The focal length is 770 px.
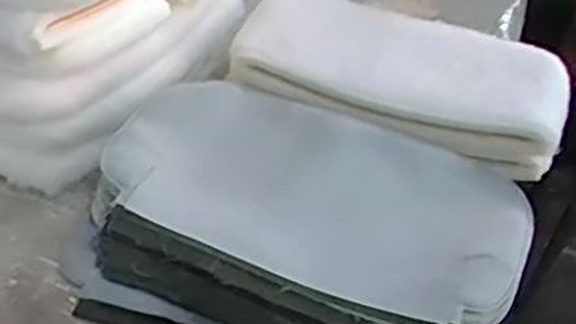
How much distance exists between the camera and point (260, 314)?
81.7cm

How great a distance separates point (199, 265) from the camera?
2.655ft

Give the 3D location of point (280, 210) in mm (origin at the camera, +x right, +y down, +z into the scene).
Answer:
(-8, 51, 808)

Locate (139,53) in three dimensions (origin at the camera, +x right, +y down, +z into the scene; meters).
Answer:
(-0.199, -0.146, 1.029)

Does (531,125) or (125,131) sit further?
(531,125)

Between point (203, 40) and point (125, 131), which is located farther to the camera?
point (203, 40)

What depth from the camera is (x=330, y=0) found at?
112.4 cm

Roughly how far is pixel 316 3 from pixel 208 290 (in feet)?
1.609

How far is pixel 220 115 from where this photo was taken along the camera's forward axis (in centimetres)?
89.0

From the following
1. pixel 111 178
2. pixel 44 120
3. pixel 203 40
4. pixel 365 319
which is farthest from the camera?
pixel 203 40

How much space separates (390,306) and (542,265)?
1.176m

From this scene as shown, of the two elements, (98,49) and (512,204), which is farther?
(98,49)

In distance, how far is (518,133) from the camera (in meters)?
0.975

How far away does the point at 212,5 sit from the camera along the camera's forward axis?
1.114 metres

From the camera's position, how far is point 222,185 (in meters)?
0.821

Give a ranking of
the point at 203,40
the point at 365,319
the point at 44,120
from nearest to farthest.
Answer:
1. the point at 365,319
2. the point at 44,120
3. the point at 203,40

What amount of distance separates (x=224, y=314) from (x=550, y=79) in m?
0.557

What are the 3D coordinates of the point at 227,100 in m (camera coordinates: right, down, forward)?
(-0.073, -0.073, 0.918)

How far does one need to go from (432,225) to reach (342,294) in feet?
0.428

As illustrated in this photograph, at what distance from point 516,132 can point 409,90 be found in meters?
0.149

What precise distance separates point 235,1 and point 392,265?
1.805 ft

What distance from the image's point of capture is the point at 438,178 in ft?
2.896

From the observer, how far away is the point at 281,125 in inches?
34.66
